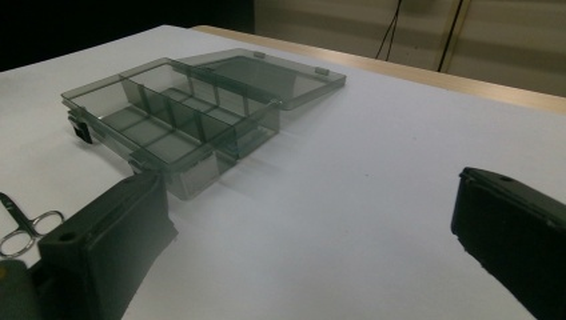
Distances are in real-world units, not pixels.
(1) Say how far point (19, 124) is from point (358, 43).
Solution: Estimated: 55.2 inches.
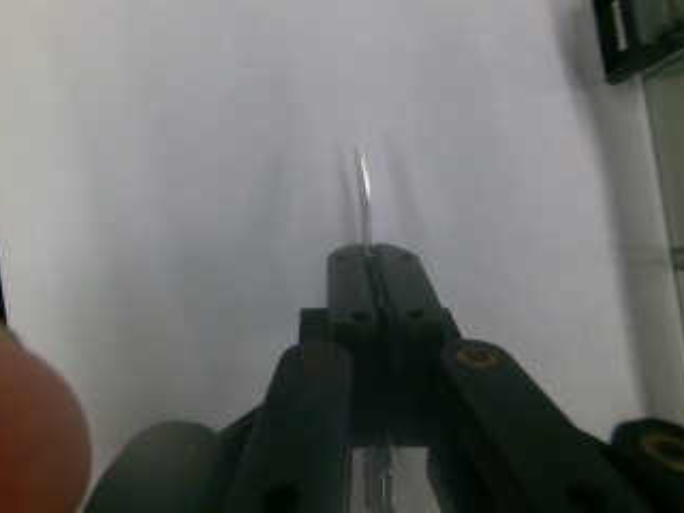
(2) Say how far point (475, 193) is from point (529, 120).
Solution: Estimated: 0.9 inches.
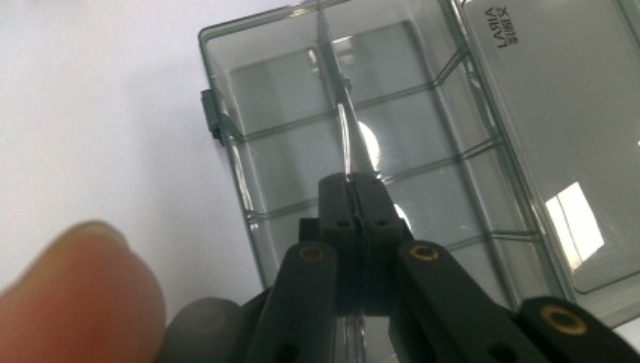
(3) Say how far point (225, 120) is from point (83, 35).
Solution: Estimated: 5.2 inches.
